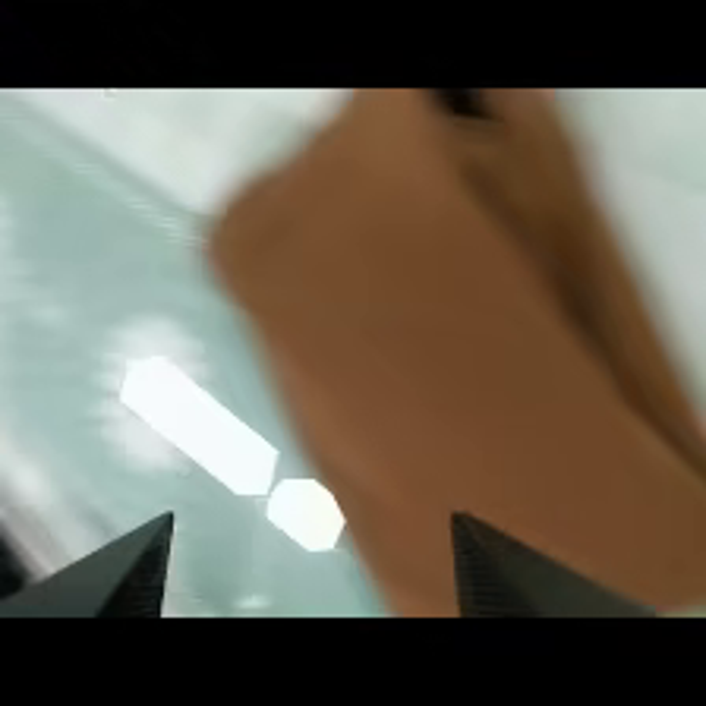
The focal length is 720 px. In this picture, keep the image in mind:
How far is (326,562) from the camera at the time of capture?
449 mm

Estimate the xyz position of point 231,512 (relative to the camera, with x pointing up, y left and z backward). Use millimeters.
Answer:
(-81, 51, -492)

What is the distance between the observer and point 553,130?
323mm

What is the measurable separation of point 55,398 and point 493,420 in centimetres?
33.9

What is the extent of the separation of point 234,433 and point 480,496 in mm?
173

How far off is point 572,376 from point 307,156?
184 mm

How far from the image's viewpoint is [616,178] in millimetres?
311

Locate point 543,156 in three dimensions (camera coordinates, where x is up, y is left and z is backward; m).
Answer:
(0.107, -0.107, -0.327)

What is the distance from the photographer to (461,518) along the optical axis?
7.53 inches

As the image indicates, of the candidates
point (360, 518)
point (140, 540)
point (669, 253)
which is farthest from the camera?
point (360, 518)

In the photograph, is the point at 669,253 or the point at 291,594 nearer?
the point at 669,253

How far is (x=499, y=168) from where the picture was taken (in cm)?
34.2

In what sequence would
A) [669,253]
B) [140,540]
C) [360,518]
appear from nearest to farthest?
[140,540] < [669,253] < [360,518]

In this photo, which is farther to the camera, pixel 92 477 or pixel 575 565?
pixel 92 477

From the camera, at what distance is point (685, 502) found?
12.50 inches

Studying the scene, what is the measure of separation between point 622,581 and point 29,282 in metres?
0.449

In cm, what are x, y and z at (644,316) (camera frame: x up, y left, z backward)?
(3.3, -14.6, -31.3)

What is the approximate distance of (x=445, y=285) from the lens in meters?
0.367

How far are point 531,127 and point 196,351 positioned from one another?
0.819 feet

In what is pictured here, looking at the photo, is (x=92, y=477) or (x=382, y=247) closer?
(x=382, y=247)

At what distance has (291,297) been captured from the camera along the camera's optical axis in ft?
1.393

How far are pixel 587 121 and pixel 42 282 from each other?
1.293ft

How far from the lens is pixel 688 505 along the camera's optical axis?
0.317 meters
